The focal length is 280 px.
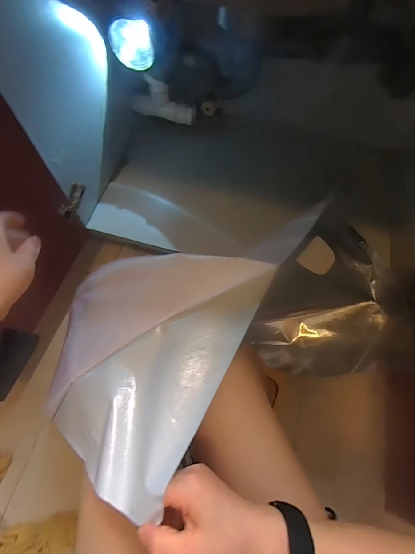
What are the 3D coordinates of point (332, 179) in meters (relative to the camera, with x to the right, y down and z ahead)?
(0.349, -0.272, 0.791)

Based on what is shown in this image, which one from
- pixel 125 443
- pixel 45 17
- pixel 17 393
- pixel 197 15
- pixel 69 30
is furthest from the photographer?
pixel 17 393

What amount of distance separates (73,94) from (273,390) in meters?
0.78

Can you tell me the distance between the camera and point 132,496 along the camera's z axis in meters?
0.26

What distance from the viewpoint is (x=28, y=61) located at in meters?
0.45

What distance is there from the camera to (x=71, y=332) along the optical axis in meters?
0.41

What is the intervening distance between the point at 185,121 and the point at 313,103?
1.139 feet

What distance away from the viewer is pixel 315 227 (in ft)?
2.56

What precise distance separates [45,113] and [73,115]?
0.300ft

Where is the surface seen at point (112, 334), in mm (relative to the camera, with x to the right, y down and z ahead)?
(-127, 77, 376)

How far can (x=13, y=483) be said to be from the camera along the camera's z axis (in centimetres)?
62.4

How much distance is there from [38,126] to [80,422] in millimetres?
489

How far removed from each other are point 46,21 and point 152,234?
1.430 ft

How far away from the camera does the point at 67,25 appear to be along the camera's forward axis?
1.689 feet

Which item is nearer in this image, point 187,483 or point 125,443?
point 187,483

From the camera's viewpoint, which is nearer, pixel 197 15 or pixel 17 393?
pixel 197 15

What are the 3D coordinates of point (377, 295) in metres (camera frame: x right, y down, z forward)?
(0.414, 0.044, 0.689)

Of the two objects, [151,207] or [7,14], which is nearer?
[7,14]

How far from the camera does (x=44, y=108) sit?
1.647 feet

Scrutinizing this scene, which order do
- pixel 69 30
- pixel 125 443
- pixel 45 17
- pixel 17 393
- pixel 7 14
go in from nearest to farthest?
pixel 125 443, pixel 7 14, pixel 45 17, pixel 69 30, pixel 17 393

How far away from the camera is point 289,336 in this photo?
70.6 centimetres

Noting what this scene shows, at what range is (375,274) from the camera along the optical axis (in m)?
0.70

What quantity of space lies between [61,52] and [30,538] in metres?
0.95
